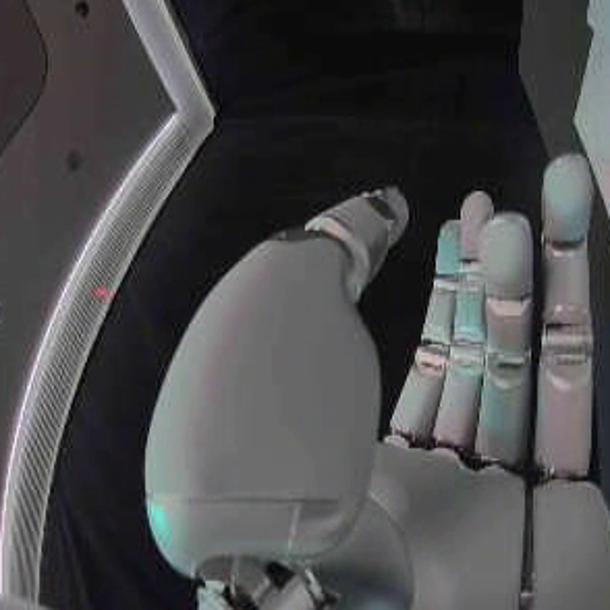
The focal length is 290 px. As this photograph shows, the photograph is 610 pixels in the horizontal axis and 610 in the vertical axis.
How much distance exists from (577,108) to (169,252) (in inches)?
47.80

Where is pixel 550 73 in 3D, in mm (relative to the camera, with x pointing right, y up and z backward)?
(362, 292, -260)

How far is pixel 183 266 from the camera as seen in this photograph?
3.184ft

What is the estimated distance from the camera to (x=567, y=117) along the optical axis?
0.770 feet

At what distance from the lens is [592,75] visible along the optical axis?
15.6 centimetres

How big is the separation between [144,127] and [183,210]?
1.518 feet

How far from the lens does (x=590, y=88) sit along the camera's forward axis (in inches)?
6.53

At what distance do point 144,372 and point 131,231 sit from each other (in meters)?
0.548

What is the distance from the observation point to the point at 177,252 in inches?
40.40

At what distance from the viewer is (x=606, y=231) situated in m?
0.173

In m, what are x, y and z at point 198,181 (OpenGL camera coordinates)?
(-0.484, 0.418, -1.174)

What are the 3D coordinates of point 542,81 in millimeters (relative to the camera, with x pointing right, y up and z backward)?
(379, 304, -293)

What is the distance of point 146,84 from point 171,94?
13.7 cm

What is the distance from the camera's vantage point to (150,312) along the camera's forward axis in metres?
0.969

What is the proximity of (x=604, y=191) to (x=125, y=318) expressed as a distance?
1.349 meters

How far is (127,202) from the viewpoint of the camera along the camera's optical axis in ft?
3.722

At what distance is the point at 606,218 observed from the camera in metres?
0.170
